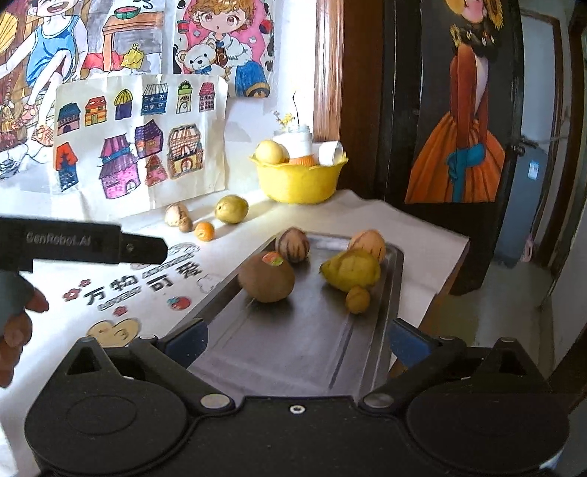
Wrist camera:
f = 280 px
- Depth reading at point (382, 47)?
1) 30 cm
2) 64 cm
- 2
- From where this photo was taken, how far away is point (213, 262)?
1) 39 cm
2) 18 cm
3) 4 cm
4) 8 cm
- 1
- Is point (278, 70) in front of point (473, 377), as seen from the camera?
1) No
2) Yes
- 1
